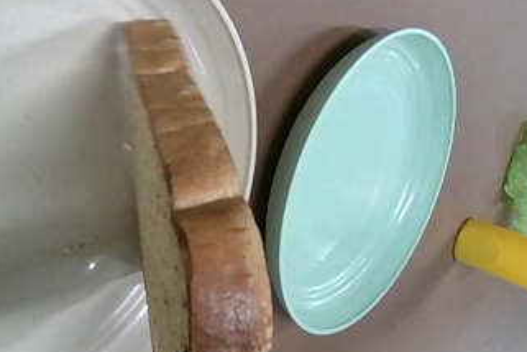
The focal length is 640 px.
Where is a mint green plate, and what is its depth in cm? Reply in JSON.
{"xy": [360, 173], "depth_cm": 42.6}
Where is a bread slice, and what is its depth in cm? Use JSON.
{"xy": [207, 280], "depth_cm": 12.6}
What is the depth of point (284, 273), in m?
0.377
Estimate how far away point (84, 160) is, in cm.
24.0
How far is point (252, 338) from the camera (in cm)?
12.8
